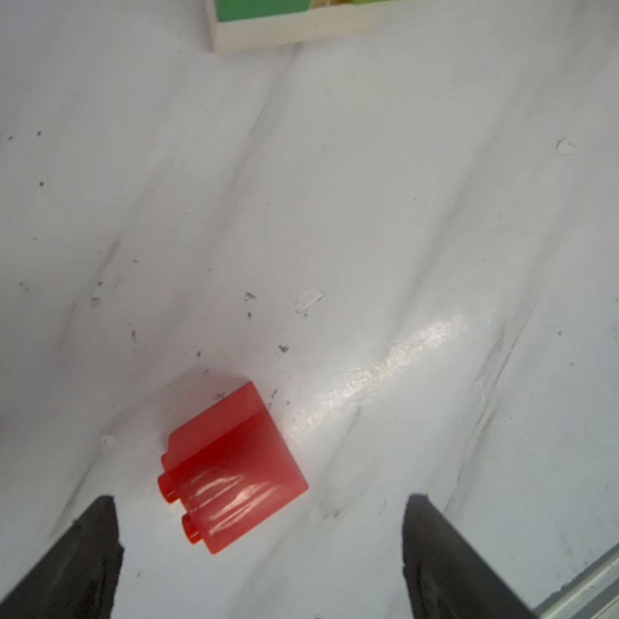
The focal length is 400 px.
the cream brick located at (290, 34) up/down offset (gripper frame) - Up by 3.9 in.
gap fingertips the red brick located at (230, 470) - 1.4 in.
fingertips to the cream brick located at (290, 34) along approach axis - 4.4 in.
the cream brick located at (290, 34) lateral position vs fingertips - Right by 0.4 in.
